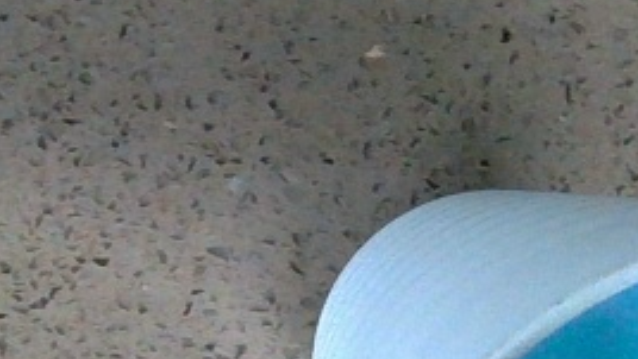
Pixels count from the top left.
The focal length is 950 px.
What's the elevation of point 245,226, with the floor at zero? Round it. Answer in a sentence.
Measured up from the floor, point 245,226 is at 0cm.
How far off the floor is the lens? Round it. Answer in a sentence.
The camera is 18cm above the floor.
